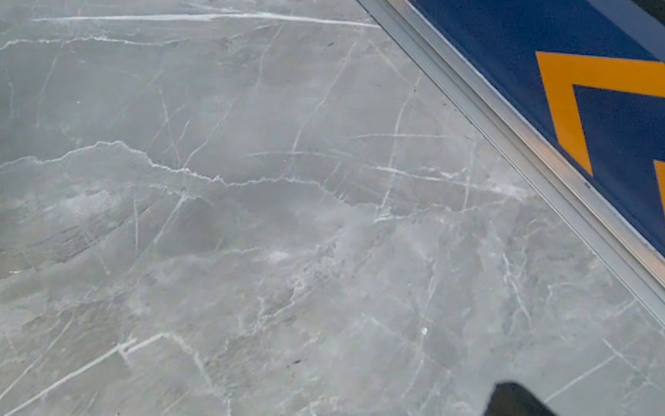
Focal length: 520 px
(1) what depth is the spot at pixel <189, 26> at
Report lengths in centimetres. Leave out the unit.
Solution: 31.7
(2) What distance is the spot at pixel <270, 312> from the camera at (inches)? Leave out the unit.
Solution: 10.4
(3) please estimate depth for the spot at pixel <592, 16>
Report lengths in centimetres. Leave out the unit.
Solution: 29.9
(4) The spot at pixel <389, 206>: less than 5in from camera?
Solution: Nope.
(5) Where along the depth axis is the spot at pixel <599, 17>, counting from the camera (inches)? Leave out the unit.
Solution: 11.7
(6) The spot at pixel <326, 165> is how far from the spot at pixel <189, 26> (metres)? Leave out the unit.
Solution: 0.126
